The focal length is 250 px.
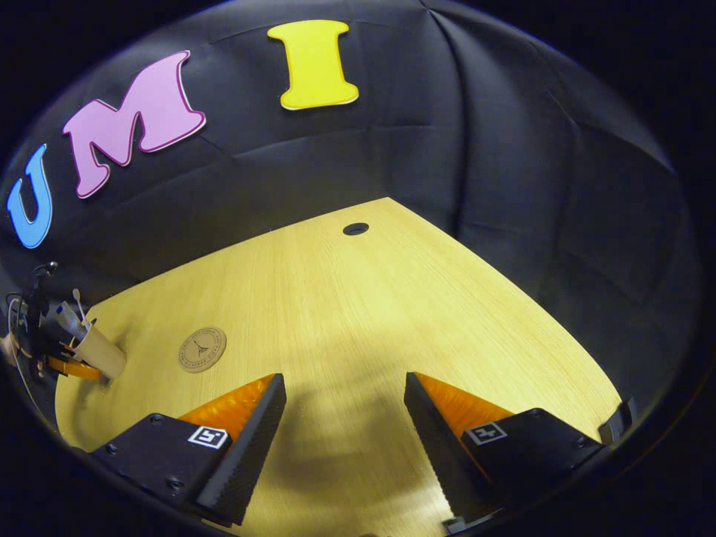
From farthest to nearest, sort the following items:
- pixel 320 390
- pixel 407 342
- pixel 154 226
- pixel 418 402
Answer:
pixel 154 226
pixel 407 342
pixel 320 390
pixel 418 402

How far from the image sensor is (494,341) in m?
0.218

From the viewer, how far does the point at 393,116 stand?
16.87 inches

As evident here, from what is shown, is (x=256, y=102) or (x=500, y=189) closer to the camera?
(x=256, y=102)

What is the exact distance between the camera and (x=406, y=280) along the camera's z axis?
12.89 inches

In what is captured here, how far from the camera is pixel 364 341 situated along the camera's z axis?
256 mm

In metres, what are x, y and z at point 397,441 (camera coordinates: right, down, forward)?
(0.039, 0.167, 0.153)

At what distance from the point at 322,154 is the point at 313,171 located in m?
0.048

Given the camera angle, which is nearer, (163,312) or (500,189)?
(163,312)

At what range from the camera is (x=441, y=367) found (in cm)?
21.0

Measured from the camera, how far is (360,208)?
0.554 meters

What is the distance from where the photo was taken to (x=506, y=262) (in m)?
0.503

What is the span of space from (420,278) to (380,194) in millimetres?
337

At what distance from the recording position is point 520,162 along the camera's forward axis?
1.203 ft

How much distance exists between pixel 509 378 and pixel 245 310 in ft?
1.173

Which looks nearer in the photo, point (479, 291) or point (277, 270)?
point (479, 291)

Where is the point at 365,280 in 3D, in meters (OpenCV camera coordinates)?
(0.010, 0.020, 0.341)

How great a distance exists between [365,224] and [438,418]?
0.433m

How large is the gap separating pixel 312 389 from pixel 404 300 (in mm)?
163

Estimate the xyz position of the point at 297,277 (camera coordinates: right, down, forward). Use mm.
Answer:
(-97, 17, 375)

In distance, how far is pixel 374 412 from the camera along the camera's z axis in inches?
7.18

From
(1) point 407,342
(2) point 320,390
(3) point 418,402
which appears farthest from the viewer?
(1) point 407,342

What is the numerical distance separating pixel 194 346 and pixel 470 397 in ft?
1.154
